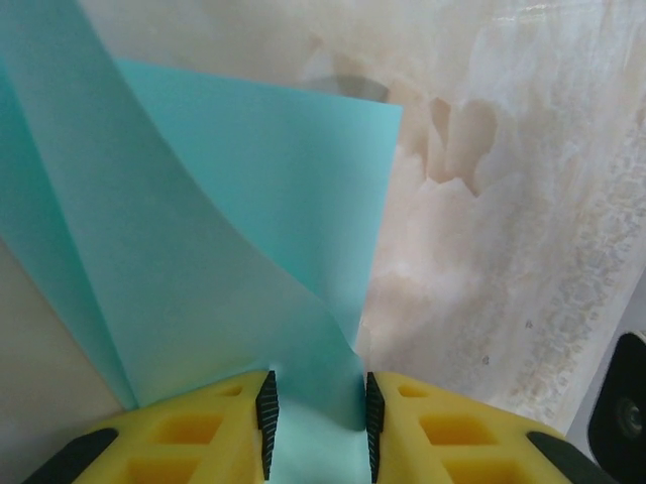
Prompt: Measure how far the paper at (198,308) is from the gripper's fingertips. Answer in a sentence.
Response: The gap is 3.8 cm.

